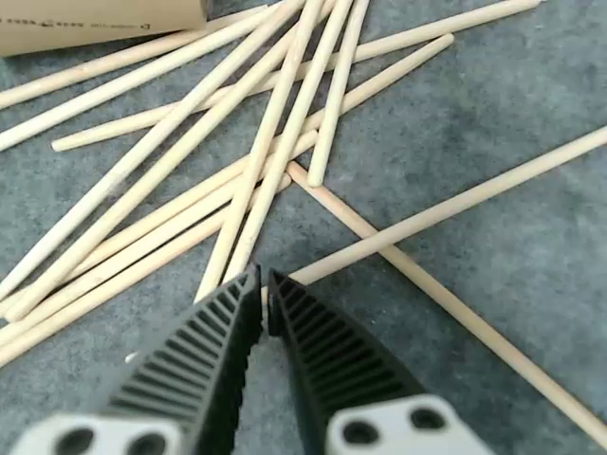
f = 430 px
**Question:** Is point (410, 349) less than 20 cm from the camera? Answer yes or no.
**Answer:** yes

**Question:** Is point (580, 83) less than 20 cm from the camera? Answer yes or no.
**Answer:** yes

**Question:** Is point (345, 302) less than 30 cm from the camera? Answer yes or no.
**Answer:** yes

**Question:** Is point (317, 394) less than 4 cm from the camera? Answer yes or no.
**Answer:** no

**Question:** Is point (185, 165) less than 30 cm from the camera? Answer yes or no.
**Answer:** yes

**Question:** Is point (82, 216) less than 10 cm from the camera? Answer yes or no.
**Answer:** no

